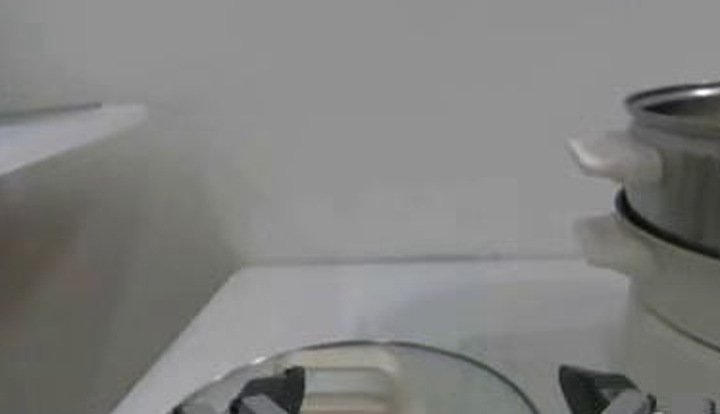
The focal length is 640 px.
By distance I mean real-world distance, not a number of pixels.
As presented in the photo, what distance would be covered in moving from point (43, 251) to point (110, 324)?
12.5cm

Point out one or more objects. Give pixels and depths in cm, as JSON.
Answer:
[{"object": "cover", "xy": [337, 389], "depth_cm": 42.5}]

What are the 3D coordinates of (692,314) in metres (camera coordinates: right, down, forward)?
(0.192, 0.062, 0.352)

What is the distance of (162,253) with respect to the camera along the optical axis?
81.3 centimetres

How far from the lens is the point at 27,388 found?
2.900ft

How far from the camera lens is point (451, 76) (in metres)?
0.72

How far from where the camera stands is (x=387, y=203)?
29.95 inches

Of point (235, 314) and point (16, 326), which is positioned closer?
point (235, 314)

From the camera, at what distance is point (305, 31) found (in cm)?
72.4

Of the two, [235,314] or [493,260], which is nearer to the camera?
[235,314]

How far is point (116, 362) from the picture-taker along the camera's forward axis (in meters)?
0.86

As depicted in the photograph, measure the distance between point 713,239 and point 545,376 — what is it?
0.684 ft

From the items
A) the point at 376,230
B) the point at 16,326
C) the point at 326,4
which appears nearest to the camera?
the point at 326,4

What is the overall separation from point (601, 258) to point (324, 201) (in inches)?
16.56

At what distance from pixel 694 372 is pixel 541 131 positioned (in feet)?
1.33

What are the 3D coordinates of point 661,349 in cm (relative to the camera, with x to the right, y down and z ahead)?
(18.8, 8.8, 38.1)

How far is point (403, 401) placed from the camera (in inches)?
16.50

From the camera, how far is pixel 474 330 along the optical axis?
1.916 ft
